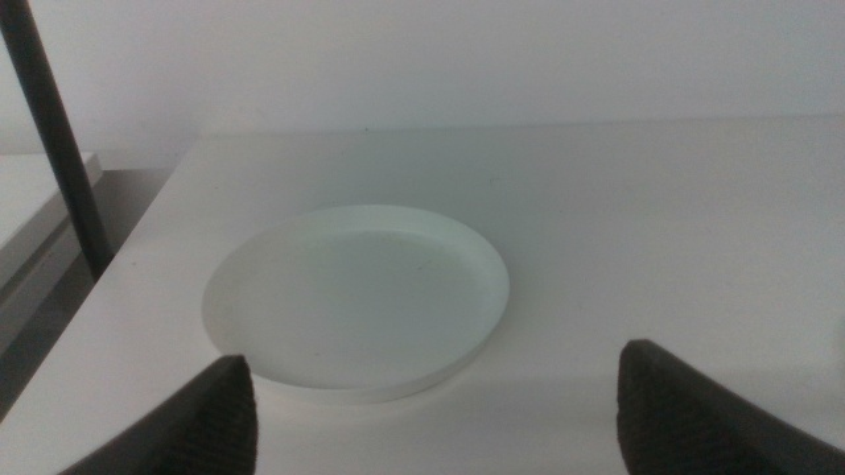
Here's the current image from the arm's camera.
The side of the gripper that the white bowl at (358, 297) is on is the left.
The gripper's remaining advance to be level with the white bowl at (358, 297) is 23.9 cm.
